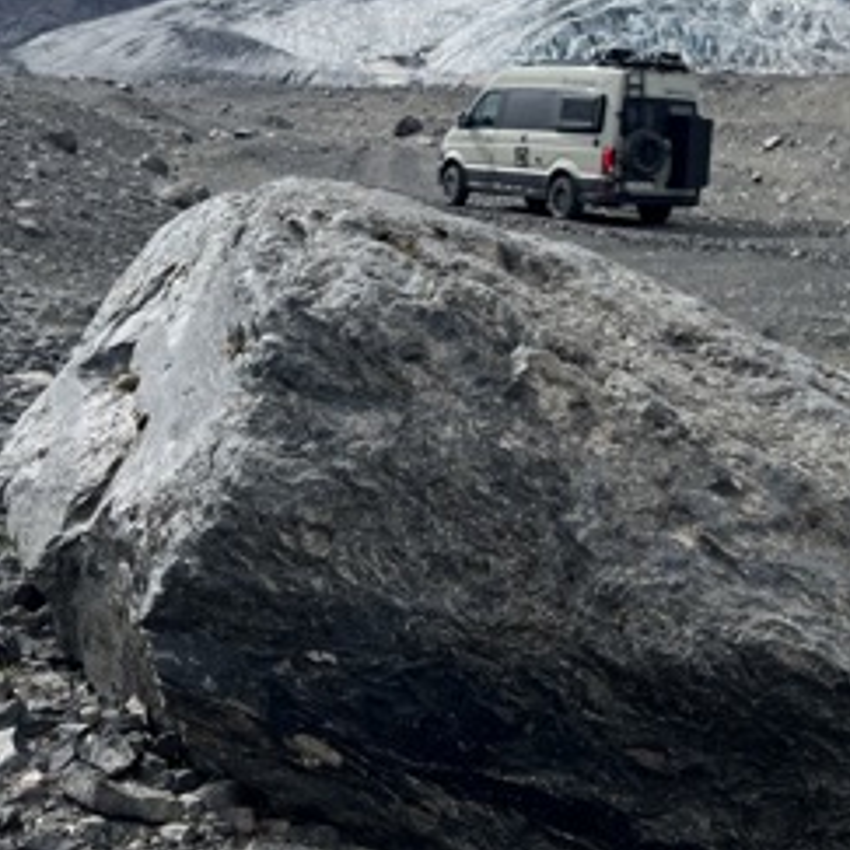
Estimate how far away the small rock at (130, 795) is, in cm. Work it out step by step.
Opposite edges: (59, 780), (184, 820)
Real span ≈ 29.9 cm
Span in the image = √((184 − 59)² + (820 − 780)²) = 131 px
Focal length ≈ 1500 px
Distance = focal length × real span / span in the image = 1500 × 29.9 / 131 = 342.4 cm
